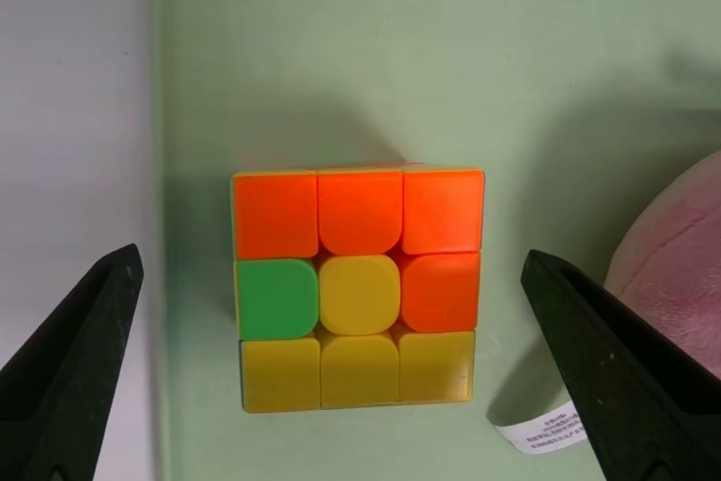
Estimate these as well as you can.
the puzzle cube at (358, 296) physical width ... 5.6 centimetres
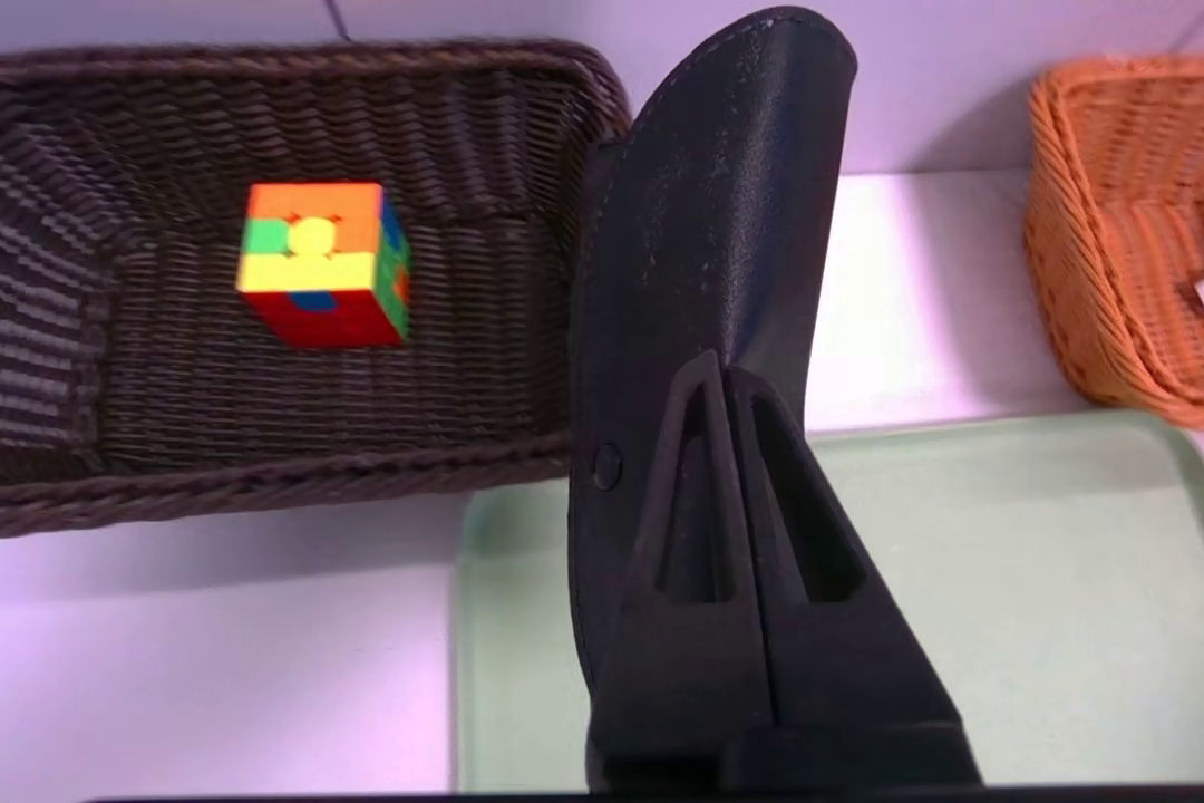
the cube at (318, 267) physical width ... 7.3 centimetres
